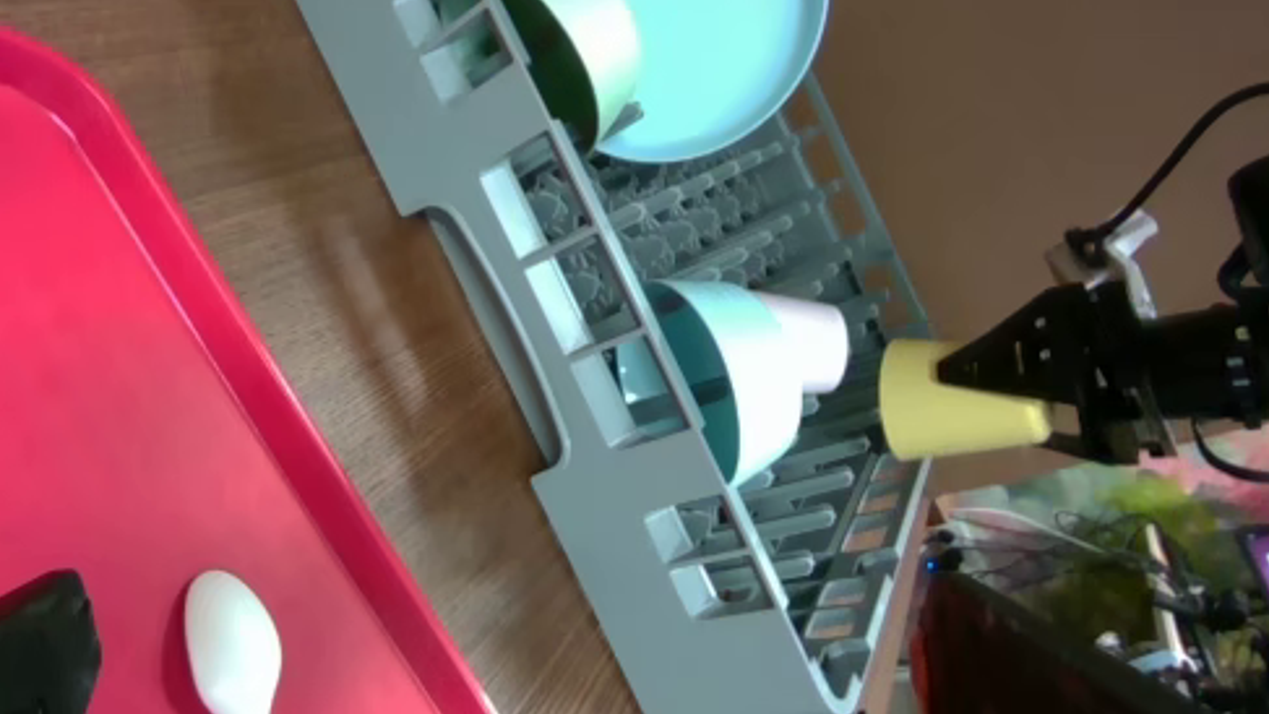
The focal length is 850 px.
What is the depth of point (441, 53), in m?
0.404
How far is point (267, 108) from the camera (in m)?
0.401
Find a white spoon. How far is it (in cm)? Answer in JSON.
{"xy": [230, 624], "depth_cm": 29.0}
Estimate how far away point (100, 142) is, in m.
0.318
